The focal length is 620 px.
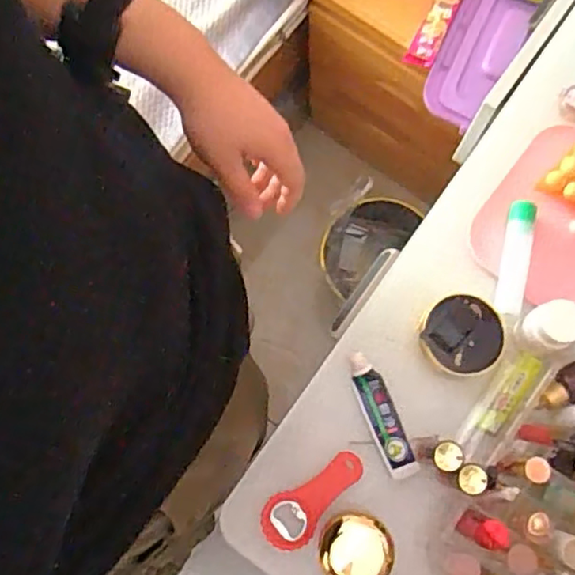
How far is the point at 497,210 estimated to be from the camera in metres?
0.60

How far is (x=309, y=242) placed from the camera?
1.28m

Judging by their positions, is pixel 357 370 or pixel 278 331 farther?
pixel 278 331

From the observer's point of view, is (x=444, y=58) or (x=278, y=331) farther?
(x=278, y=331)

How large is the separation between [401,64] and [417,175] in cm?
33.5

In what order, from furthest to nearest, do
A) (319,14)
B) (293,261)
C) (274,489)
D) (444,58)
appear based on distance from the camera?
(293,261) > (319,14) > (444,58) > (274,489)

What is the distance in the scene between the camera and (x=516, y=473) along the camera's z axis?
0.50 metres

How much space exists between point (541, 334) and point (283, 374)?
0.85m

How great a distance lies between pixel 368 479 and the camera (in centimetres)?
54.1

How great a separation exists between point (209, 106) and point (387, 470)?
33.5cm

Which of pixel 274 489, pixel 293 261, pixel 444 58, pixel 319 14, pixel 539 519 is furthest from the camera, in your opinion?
pixel 293 261

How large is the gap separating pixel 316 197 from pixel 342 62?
0.29 metres

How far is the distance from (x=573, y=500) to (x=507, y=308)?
16.8cm

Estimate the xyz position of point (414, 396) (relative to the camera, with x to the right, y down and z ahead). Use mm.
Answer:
(119, 103, 581)

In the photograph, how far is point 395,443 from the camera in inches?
21.43

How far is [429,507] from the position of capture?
535mm

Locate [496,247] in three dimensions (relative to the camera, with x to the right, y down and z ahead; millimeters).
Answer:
(200, -38, 591)

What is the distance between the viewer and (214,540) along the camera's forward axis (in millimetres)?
731

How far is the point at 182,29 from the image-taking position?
0.41 m

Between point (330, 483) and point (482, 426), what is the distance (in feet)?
0.47

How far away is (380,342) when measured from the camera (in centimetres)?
59.7

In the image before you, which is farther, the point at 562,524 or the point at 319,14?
the point at 319,14

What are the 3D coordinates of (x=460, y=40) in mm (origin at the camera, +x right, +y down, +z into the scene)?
(258, -368, 918)
